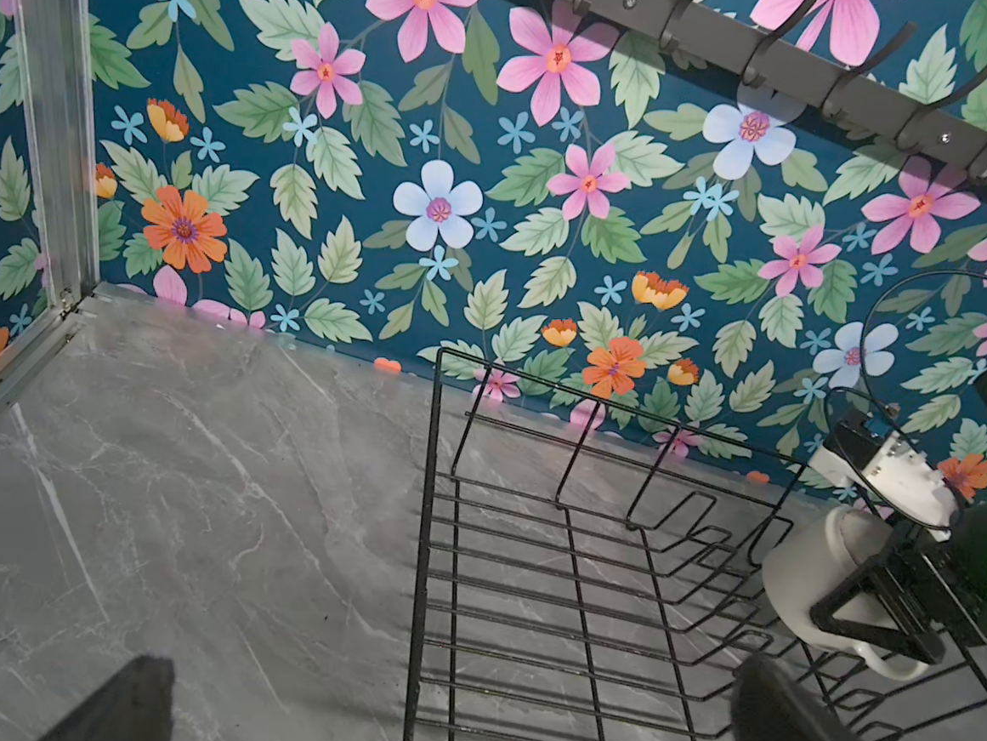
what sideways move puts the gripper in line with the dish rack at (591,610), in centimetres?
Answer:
12.4 to the right
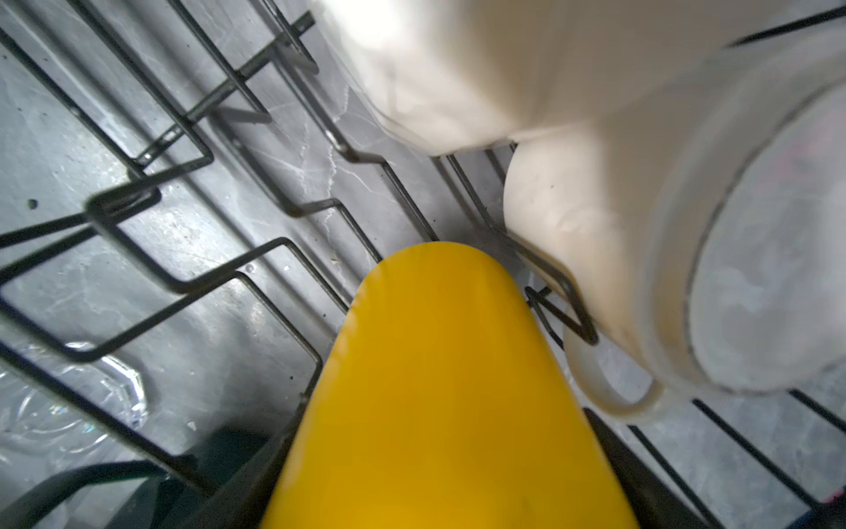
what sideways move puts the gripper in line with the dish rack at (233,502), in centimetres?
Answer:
4.2 to the left
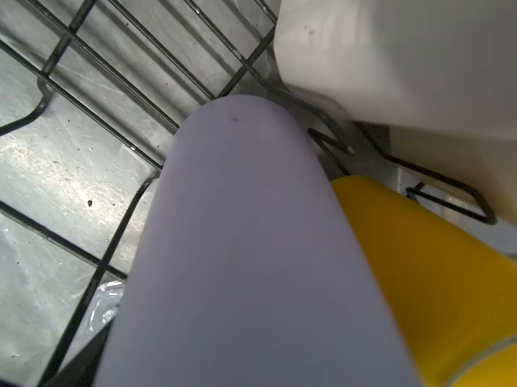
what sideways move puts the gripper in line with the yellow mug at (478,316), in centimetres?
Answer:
8.3 to the right
